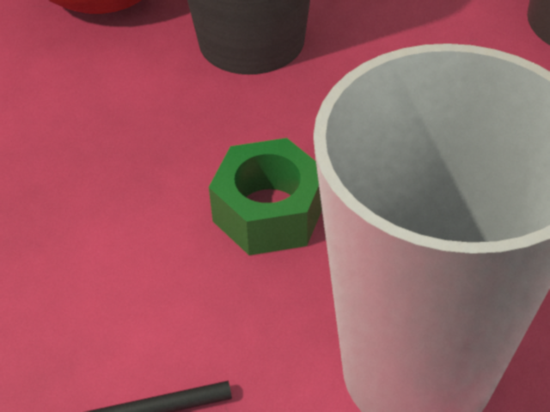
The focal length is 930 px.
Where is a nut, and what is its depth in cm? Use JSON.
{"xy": [261, 174], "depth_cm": 36.4}
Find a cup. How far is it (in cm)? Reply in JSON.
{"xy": [444, 180], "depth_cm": 28.5}
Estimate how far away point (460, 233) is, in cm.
29.7
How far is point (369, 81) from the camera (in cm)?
25.1
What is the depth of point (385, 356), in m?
0.26
